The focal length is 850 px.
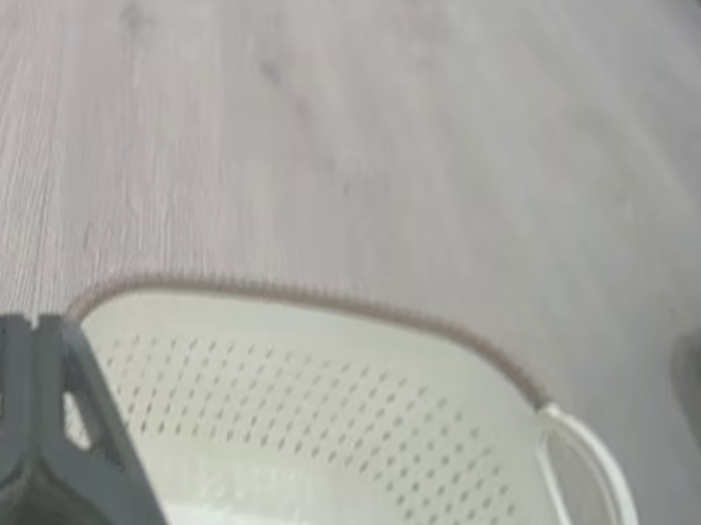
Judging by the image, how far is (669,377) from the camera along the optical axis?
889mm

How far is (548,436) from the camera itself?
1.812 feet

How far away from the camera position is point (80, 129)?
0.808 metres

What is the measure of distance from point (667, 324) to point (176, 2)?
64.0cm

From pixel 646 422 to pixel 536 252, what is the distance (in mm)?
199

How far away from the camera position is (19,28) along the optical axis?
0.885 metres

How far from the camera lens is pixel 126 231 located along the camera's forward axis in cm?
73.8

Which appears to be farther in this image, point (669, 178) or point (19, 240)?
point (669, 178)

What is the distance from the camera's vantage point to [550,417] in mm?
552

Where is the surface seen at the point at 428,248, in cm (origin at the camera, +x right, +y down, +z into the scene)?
(6.8, -1.4, 89.0)

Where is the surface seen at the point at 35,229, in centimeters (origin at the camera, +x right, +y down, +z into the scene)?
(-26.7, -2.8, 69.6)

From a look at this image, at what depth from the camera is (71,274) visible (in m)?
0.676

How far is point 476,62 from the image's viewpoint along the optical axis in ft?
3.932

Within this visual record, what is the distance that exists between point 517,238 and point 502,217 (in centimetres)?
3.0

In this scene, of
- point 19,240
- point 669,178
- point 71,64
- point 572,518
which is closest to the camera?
point 572,518

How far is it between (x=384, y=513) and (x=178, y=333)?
0.208 metres

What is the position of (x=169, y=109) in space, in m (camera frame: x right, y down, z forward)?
(-0.187, -0.164, 0.888)

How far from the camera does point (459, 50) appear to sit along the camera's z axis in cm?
120.4

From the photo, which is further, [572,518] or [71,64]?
[71,64]

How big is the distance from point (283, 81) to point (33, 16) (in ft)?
0.987

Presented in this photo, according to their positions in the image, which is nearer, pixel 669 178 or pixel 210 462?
pixel 210 462

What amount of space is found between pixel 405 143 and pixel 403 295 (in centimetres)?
23.9

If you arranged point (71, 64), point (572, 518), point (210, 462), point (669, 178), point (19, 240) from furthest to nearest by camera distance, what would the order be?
point (669, 178), point (71, 64), point (19, 240), point (210, 462), point (572, 518)
